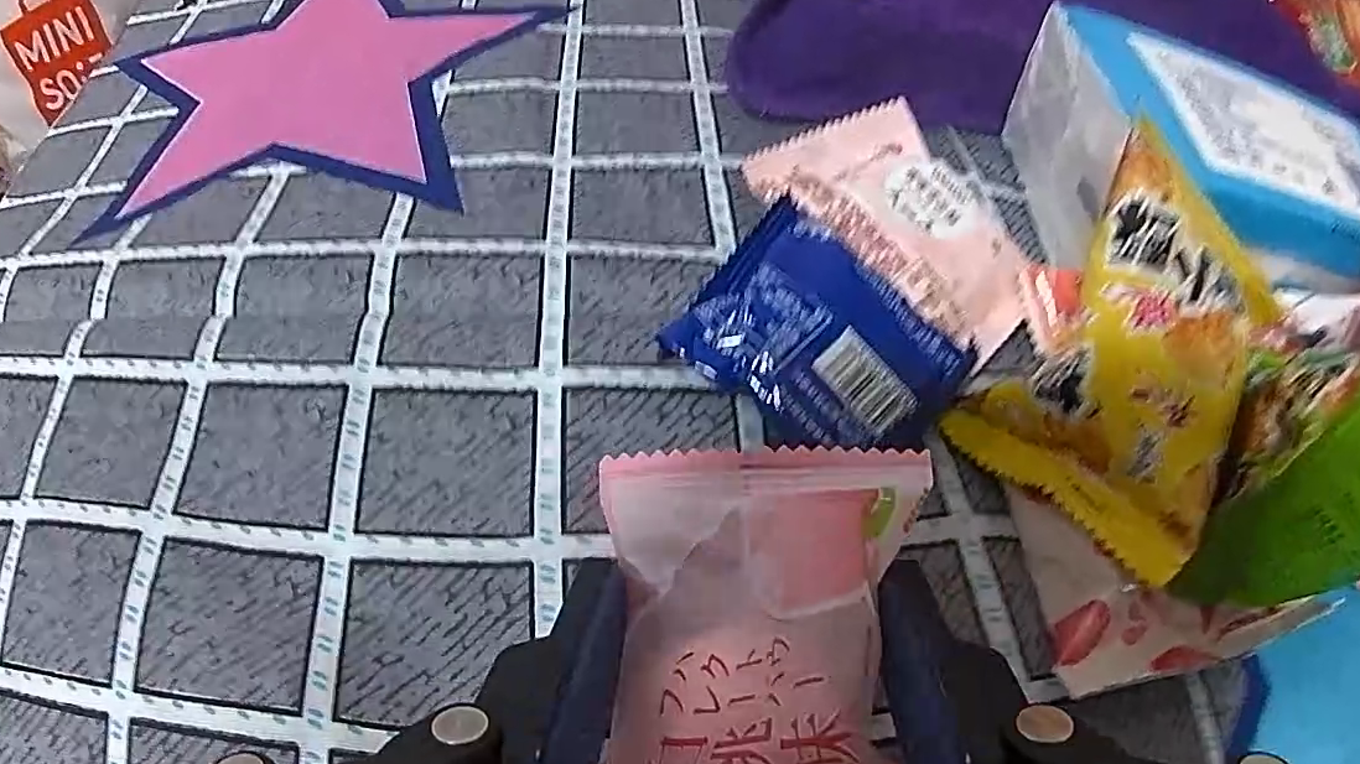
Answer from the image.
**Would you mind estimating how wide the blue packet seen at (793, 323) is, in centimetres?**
5.7 cm

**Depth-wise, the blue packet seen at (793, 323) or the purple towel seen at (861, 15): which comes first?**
the blue packet

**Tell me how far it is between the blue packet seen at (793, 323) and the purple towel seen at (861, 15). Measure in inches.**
4.6 in

